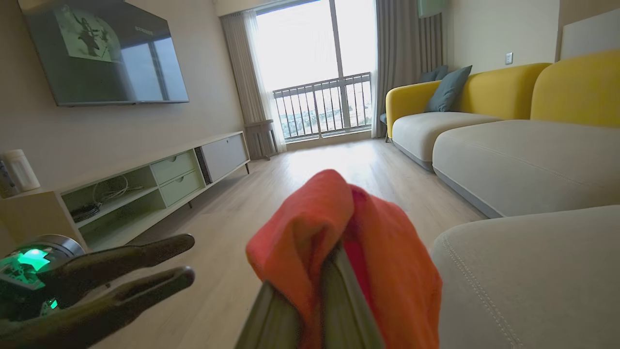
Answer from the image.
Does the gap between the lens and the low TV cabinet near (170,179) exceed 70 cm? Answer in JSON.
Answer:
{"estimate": true}
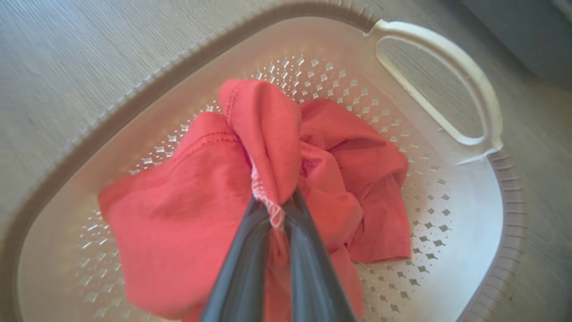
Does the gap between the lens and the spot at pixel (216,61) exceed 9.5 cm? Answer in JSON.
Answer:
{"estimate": true}
